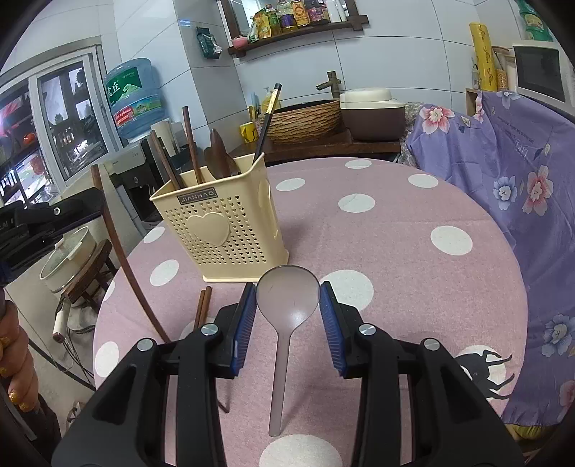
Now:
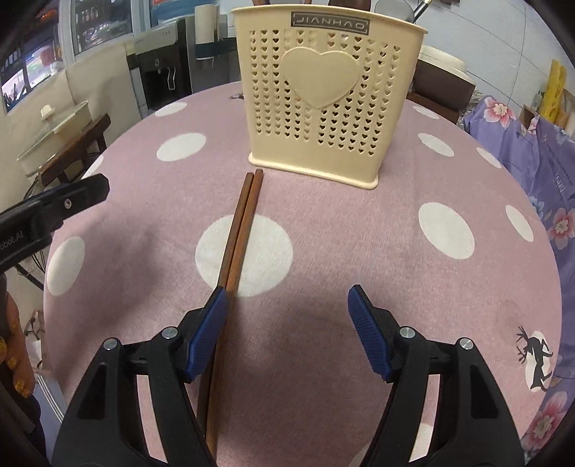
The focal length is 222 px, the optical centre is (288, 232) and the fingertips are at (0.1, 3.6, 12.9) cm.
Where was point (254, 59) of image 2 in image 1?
[175, 226]
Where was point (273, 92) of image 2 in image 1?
[194, 242]
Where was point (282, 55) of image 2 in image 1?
[186, 222]
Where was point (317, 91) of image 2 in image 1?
[213, 237]
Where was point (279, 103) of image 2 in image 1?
[200, 247]
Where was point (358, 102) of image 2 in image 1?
[238, 235]
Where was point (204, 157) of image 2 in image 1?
[178, 280]
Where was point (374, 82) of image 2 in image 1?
[238, 222]
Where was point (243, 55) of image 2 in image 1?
[168, 225]
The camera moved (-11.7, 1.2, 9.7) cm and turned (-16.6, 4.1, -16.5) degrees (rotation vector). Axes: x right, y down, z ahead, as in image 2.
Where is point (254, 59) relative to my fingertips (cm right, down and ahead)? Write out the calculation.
Same point in image 1: (175, 226)
Lens distortion: too large to triangulate
Depth by eye ≈ 13.0 cm
Right of the camera ≈ -2.6 cm
Down from the camera ≈ -13.2 cm
Offset = (right, down, depth) − fingertips = (-2.6, -13.2, 13.0) − (0.1, 3.6, 12.9) = (-2.7, -16.8, 0.1) cm
Between the fingers? no
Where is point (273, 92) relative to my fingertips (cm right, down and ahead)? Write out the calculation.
Same point in image 1: (194, 242)
Lens distortion: too large to triangulate
Depth by eye ≈ 15.1 cm
Right of the camera ≈ -1.2 cm
Down from the camera ≈ -11.2 cm
Offset = (right, down, depth) − fingertips = (-1.2, -11.2, 15.1) − (0.1, 3.6, 12.9) = (-1.3, -14.8, 2.2) cm
Between the fingers? no
